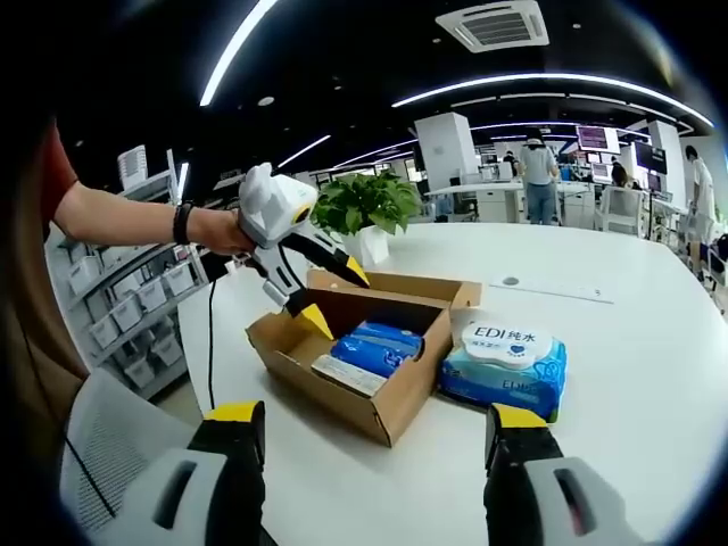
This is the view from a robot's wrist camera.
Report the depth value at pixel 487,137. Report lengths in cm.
Roughly 513.7 cm from the viewpoint.

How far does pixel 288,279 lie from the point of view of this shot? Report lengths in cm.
Its depth is about 24.9 cm.

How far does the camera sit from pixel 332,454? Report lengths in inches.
It's 8.9 in away.

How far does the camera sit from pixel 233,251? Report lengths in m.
Roughly 0.264 m from the viewpoint.

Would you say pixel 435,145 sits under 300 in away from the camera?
Yes

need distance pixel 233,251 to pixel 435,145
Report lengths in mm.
About 5549 mm apart.

